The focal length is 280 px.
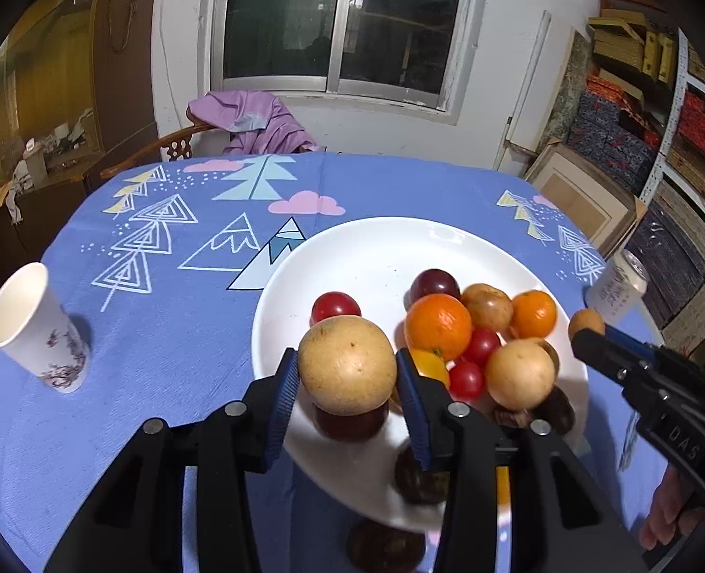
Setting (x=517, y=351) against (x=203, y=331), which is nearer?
(x=517, y=351)

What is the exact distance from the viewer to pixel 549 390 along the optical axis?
0.131 m

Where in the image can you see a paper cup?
(34, 328)

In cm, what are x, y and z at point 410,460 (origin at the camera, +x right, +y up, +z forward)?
(3.0, -8.8, 12.1)

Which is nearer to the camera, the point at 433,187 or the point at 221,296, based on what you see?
the point at 221,296

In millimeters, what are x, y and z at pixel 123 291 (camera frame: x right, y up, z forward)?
(-210, -4, 198)

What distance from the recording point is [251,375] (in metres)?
0.172

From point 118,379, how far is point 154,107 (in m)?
1.289

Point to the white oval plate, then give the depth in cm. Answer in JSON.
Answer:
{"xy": [373, 255], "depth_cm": 24.7}

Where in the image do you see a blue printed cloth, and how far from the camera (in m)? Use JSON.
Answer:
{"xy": [167, 306], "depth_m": 0.197}

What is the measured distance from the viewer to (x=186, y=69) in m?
0.751

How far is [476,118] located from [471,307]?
130.2cm

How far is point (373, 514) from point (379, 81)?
55.58 inches

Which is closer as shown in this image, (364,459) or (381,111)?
(364,459)

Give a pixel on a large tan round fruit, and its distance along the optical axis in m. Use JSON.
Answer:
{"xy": [347, 364], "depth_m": 0.102}

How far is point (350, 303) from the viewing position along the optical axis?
0.597ft

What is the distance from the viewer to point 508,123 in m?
1.082

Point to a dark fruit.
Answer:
(385, 547)

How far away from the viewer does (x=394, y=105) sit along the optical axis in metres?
1.050

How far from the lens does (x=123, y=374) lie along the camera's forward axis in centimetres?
14.8

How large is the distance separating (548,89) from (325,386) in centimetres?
161.3

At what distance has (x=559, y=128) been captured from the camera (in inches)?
40.56
